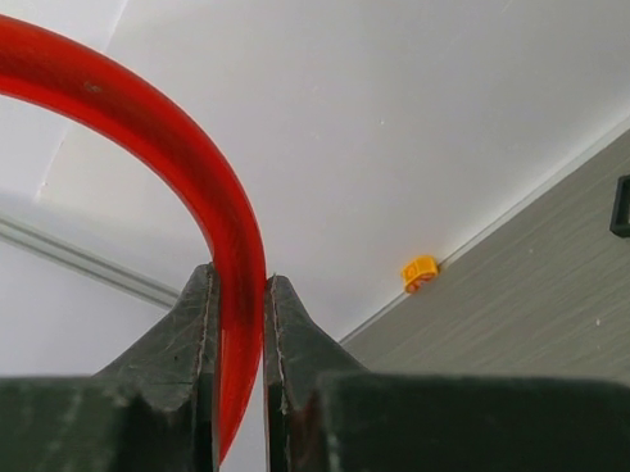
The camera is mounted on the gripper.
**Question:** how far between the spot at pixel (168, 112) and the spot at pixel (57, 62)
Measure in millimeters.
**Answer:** 22

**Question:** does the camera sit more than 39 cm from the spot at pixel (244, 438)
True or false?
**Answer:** True

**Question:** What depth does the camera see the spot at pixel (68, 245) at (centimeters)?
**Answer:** 90.8

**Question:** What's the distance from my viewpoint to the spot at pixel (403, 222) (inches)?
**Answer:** 33.9

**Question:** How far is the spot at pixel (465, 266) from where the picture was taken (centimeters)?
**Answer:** 84.8

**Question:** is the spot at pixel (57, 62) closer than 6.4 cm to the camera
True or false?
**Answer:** False

